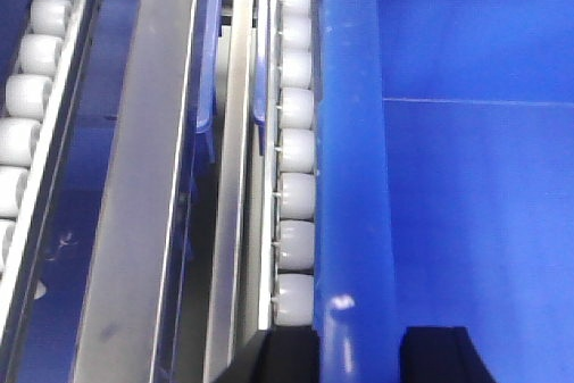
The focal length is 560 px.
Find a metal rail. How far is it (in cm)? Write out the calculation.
Position in the image: (147, 240)
Endpoints: (99, 219), (170, 231)
Size in the image = sqrt((170 - 99)**2 + (231 - 219)**2) = 72 px
Real size ~ 3.8 cm
Distance = focal length * real size / size in the image = 560 * 3.8 / 72 = 29.6 cm
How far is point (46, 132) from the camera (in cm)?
36.6
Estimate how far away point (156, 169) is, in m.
0.322
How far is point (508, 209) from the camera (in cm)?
31.7
